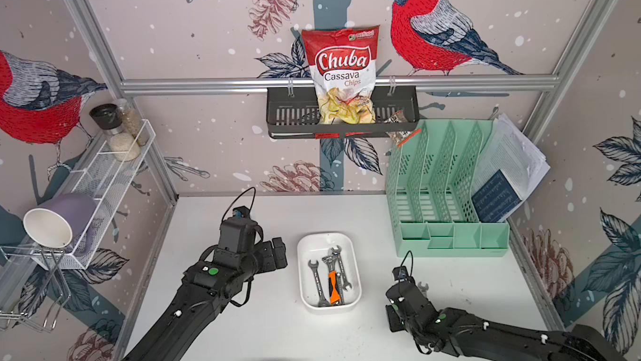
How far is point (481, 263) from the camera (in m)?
1.048
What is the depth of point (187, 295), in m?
0.529
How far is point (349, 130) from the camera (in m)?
0.910
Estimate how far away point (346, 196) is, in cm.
127.5
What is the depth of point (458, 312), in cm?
65.8
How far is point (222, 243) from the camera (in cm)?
61.2
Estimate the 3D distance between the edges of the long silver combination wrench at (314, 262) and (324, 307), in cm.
14.2
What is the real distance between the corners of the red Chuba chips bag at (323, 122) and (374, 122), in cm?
13.4
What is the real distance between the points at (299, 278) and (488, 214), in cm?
61.6
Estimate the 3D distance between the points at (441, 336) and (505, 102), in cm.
77.6
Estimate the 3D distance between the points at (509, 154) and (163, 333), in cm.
99.9
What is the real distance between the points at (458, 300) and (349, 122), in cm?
57.1
